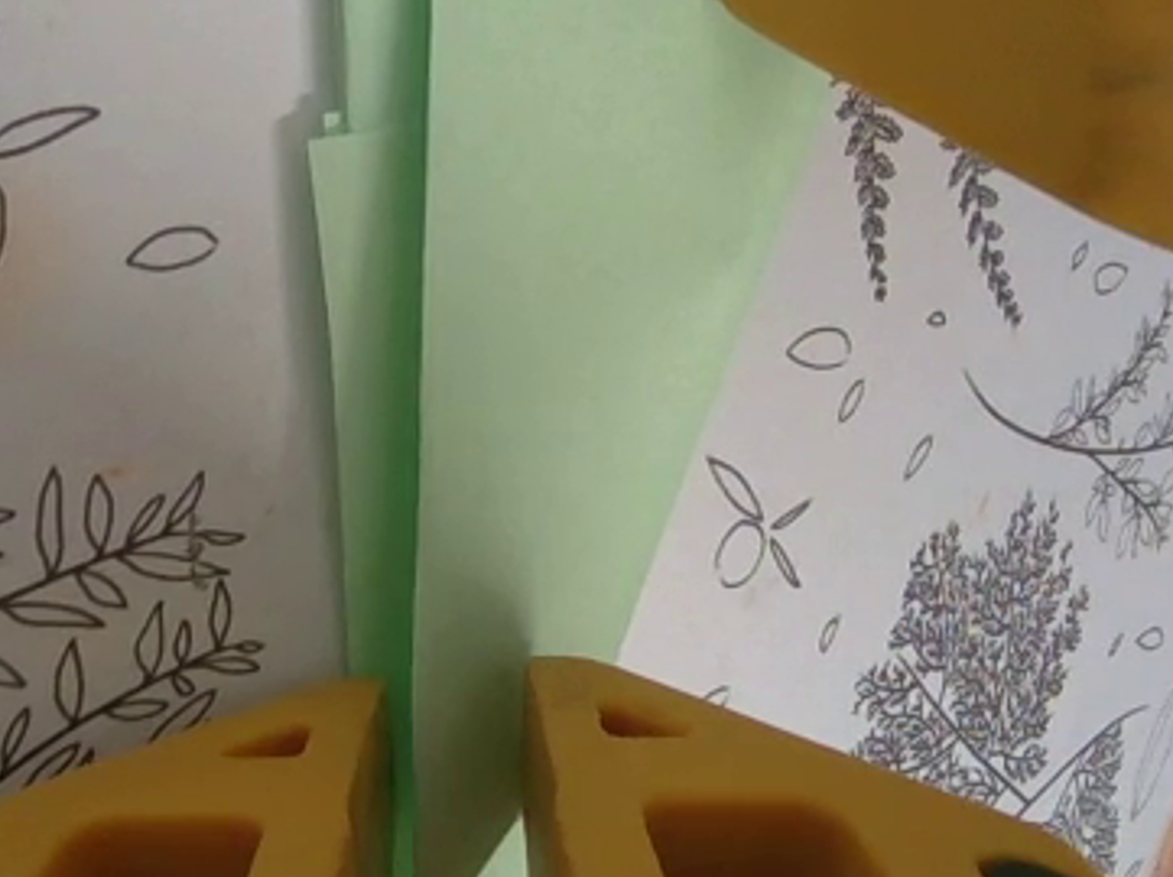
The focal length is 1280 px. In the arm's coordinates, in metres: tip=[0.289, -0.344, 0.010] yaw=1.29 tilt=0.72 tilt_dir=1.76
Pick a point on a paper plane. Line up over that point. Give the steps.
Paper plane: pixel (570, 121)
Where the gripper would land: (433, 715)
Gap right in the picture: about 0.012 m
Gap up in the picture: about 0.043 m
Picture right, in the arm's axes = (cos(yaw), sin(yaw)) = (cos(1.29), sin(1.29)) = (0.277, 0.961)
Picture up, in the arm's axes = (-sin(yaw), cos(yaw)) = (-0.961, 0.277)
Move = gap right * picture right + gap up * picture up = 0.012 * (0.277, 0.961) + 0.043 * (-0.961, 0.277) = (-0.038, 0.023) m
Goal = tip + move = (0.289, -0.344) + (-0.038, 0.023) = (0.251, -0.321) m
Length of the move = sqrt((-0.038)^2 + 0.023^2) = 0.044 m
Lined up before the move (within 0.02 m)? 0.044 >= 0.02, so no
